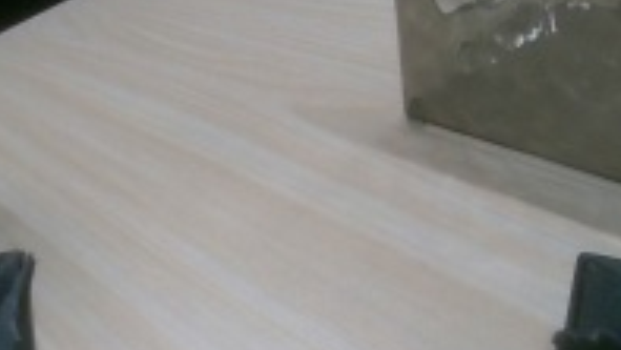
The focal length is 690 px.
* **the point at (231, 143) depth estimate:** 0.327 meters.
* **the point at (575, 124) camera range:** 0.260 meters.
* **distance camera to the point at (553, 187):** 0.268 meters.
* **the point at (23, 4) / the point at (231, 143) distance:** 0.843 meters.
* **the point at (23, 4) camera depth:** 1.027 meters.
